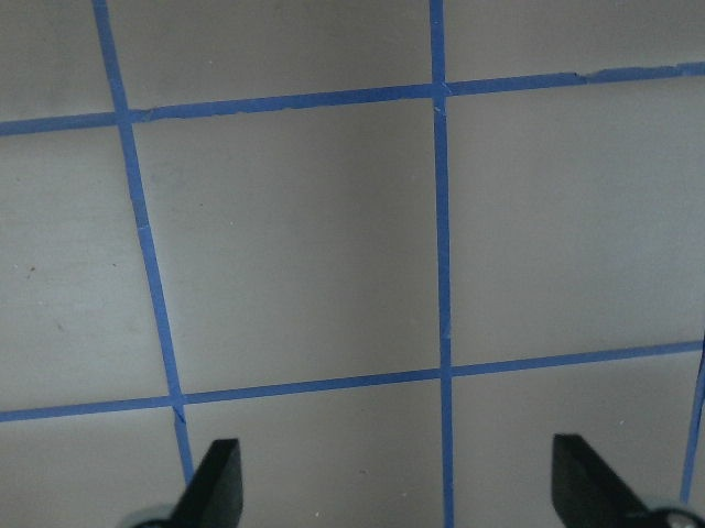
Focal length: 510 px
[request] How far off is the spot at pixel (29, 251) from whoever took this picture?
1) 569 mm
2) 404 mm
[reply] 2
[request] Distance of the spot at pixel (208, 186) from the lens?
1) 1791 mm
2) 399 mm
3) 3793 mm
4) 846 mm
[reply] 2
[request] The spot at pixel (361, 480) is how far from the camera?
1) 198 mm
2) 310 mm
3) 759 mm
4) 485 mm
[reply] 4
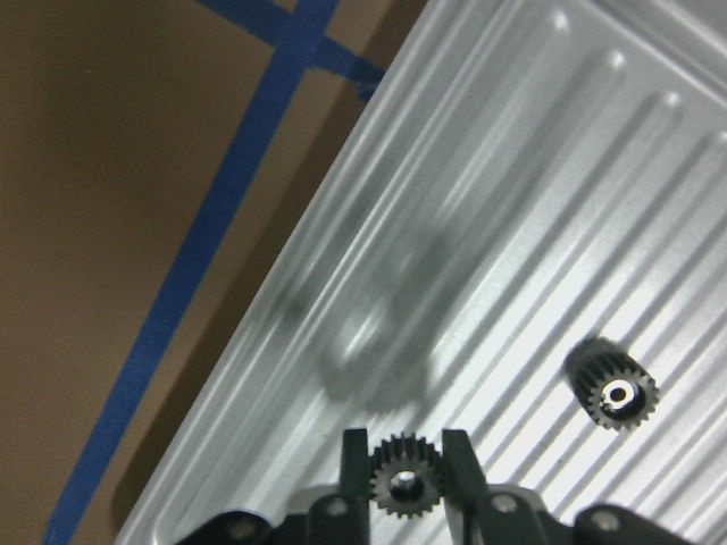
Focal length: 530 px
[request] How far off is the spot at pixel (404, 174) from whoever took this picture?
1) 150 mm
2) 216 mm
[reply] 1
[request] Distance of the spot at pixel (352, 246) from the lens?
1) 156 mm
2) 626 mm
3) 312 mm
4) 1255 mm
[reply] 1
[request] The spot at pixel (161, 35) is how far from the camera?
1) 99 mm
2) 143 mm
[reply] 2
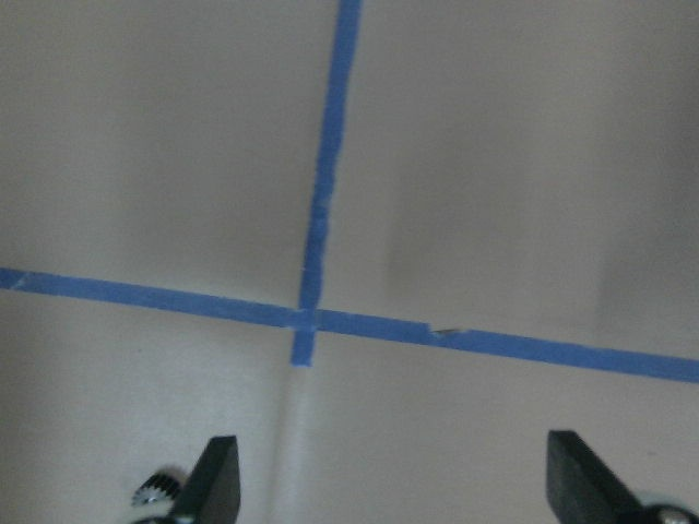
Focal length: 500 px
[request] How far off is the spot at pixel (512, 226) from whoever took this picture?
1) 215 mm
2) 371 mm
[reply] 1
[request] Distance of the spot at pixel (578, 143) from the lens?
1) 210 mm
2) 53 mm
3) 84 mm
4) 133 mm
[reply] 1
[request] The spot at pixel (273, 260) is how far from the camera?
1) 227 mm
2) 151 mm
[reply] 1
